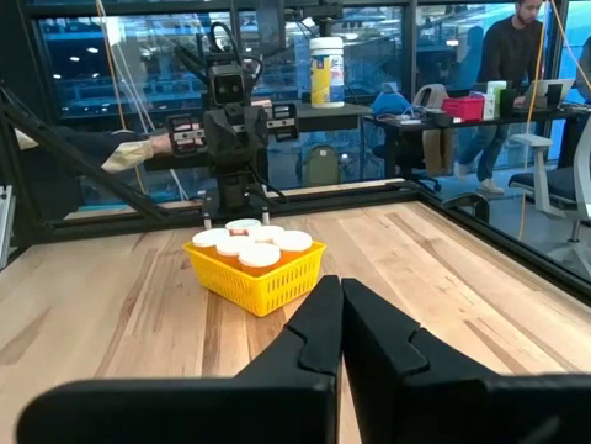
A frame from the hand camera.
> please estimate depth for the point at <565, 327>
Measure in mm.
379 millimetres.
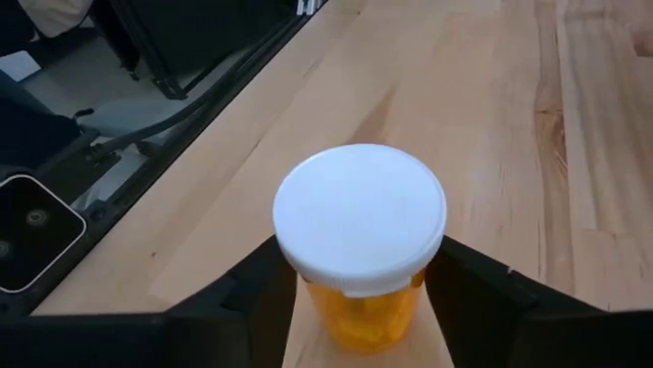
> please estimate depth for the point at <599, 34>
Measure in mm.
242 millimetres.
